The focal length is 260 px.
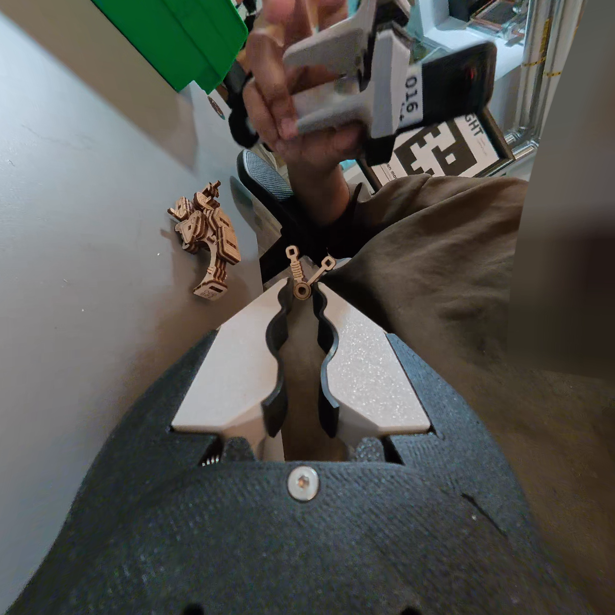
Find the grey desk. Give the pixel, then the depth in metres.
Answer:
(83,233), 0.128 metres

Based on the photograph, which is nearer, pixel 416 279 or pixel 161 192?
pixel 161 192

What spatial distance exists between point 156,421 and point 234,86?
152.8 cm

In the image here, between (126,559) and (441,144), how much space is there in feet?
2.812

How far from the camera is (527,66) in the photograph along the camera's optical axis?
2.072 meters

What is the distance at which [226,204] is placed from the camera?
0.286 m

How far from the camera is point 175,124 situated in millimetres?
261

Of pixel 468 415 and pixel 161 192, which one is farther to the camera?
pixel 161 192

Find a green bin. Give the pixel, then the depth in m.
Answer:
(179,36), 0.256 m

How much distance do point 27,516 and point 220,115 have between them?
486mm

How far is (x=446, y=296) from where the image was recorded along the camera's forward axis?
25.2 centimetres

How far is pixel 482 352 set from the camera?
0.213 m

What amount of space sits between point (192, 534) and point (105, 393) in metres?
0.090

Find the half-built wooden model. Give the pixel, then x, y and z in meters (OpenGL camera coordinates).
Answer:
(208,241), at (-0.066, 0.044, -0.171)

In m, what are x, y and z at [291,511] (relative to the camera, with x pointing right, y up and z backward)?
(-0.003, -0.037, -0.046)

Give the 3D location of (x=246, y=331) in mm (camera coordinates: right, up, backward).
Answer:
(-22, -9, -95)

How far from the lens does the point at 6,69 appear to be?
0.431 ft

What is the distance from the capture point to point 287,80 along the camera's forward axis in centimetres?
17.5

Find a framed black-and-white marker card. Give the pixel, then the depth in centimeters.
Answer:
[442, 150], 66.5 centimeters

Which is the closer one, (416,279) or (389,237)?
(416,279)

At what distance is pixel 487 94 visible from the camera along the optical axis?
0.640 ft
